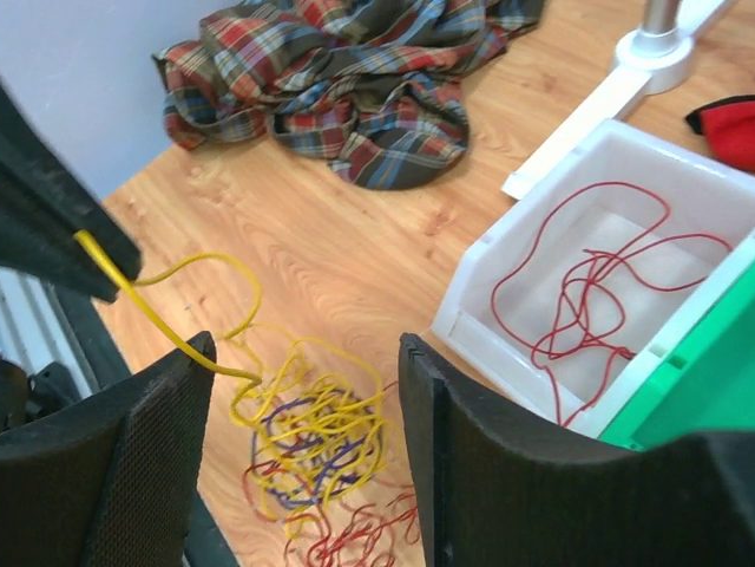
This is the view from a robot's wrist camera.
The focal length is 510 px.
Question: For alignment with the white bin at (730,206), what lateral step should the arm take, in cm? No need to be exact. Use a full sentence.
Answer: The sideways correction needed to align the end effector with the white bin at (730,206) is 24 centimetres right.

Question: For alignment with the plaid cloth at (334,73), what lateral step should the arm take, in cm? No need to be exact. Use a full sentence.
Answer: The sideways correction needed to align the end effector with the plaid cloth at (334,73) is 1 centimetre right.

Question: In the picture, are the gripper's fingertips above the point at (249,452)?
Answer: Yes.

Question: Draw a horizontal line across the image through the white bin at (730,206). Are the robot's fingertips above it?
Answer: No.

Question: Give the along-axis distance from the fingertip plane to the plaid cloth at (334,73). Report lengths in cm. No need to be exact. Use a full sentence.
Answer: Depth-wise, along the approach, the plaid cloth at (334,73) lies in front of the fingers by 36 centimetres.

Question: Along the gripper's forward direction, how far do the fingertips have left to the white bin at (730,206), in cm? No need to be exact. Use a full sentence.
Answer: Moving straight along its axis, the tool tip reaches the level of the white bin at (730,206) after 14 centimetres.

